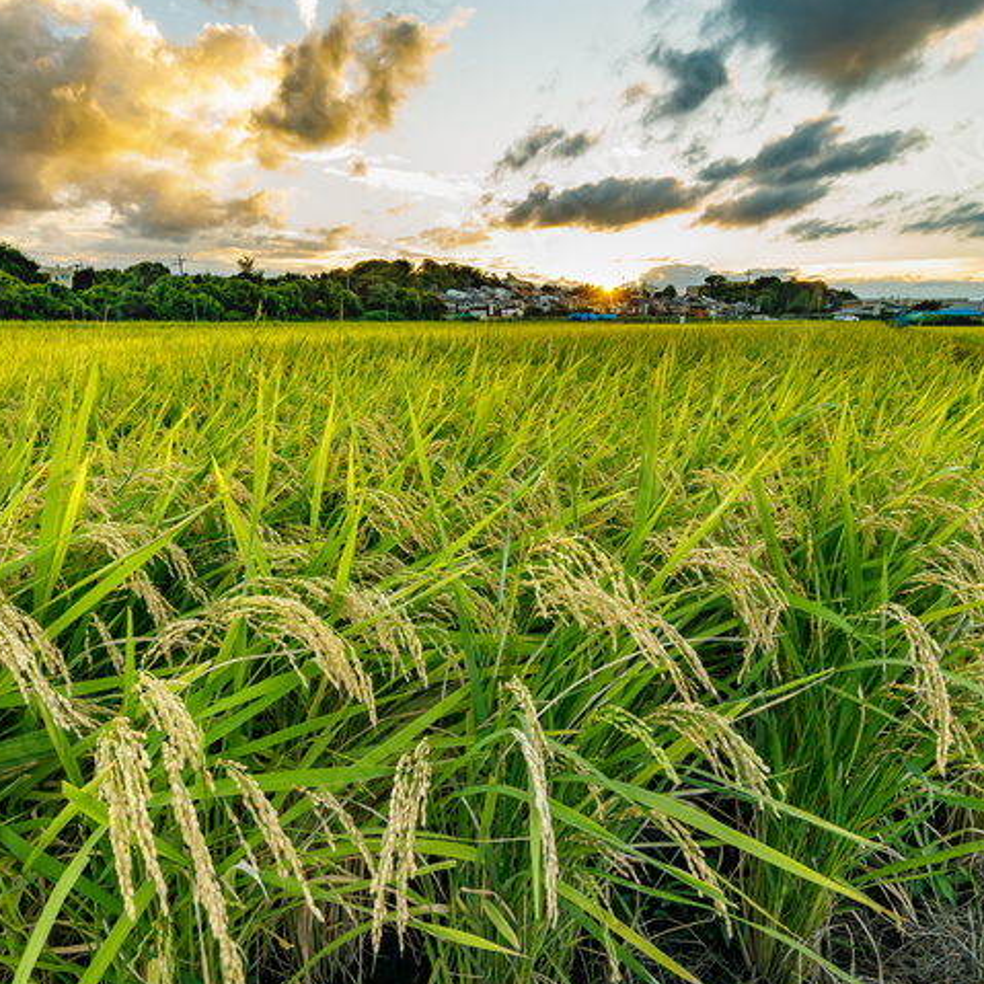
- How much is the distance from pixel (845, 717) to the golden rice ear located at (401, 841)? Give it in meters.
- Roughly 0.346 meters.
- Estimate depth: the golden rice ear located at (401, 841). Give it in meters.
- Roughly 0.597 meters.
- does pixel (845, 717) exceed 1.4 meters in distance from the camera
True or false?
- False.
